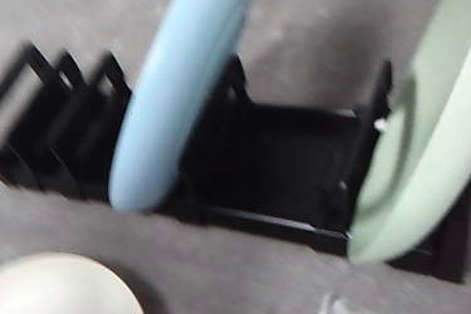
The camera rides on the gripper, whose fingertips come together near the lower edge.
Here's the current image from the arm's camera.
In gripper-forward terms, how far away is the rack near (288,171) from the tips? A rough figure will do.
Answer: 12 inches
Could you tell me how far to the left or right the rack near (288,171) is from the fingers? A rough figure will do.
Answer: Right: 4 inches
